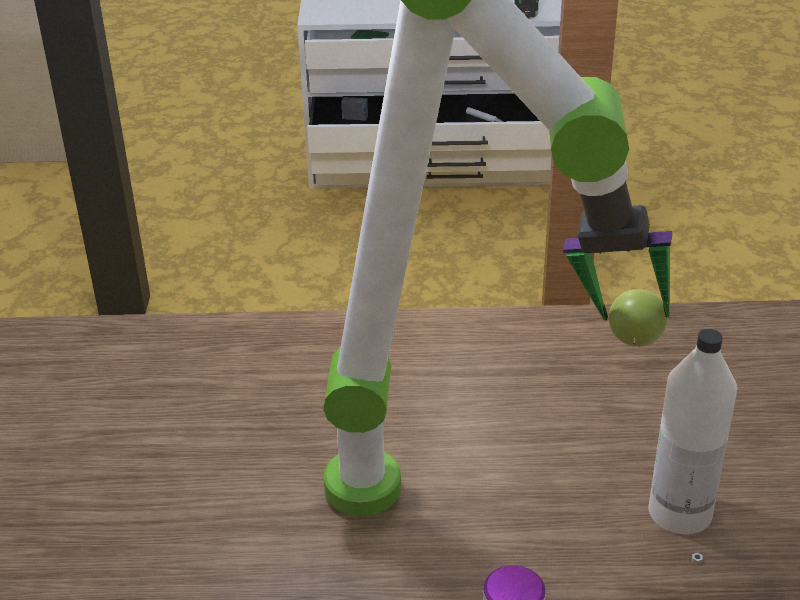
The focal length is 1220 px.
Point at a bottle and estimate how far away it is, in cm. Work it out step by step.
Location: (693, 438)
Opposite edges: (660, 426), (727, 436)
Apparent span = √((727 - 660)² + (436 - 426)²) = 68 px
Real span ≈ 8.6 cm
Distance = focal length × real span / apparent span = 1220 × 8.6 / 68 = 154.3 cm
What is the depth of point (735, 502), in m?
1.720
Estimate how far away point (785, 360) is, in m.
1.968
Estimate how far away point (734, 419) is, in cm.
185.8
